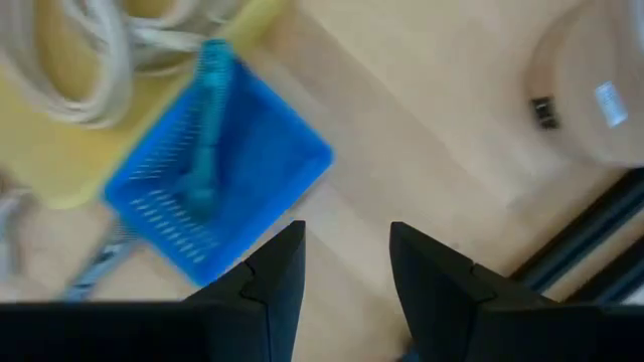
> Must the jaws be moved left so they line up with the blue basket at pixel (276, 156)?
yes
> In gripper-forward terms, how far away is the yellow tray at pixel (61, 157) from the tips?
20.3 cm
> How much more forward travel do the fingers need to be level with the blue basket?
19.0 cm
> To center the gripper on the yellow tray, go left or right?
left
